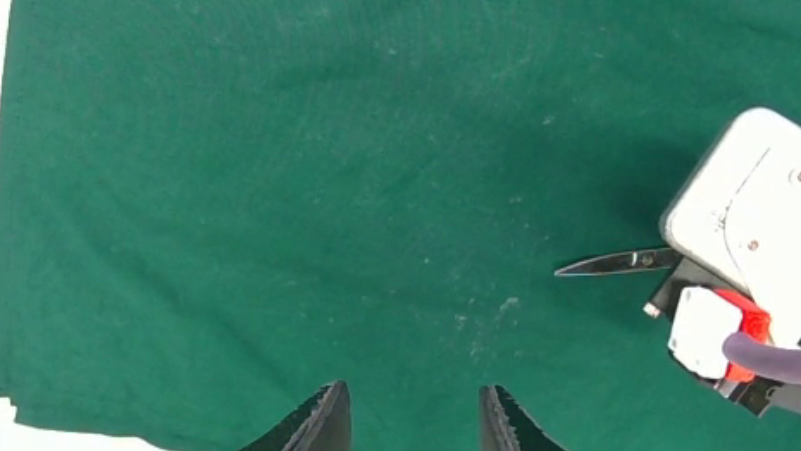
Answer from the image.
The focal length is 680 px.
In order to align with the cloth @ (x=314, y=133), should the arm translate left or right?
left
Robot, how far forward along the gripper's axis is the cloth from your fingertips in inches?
6.3 inches
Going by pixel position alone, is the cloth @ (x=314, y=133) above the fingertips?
yes
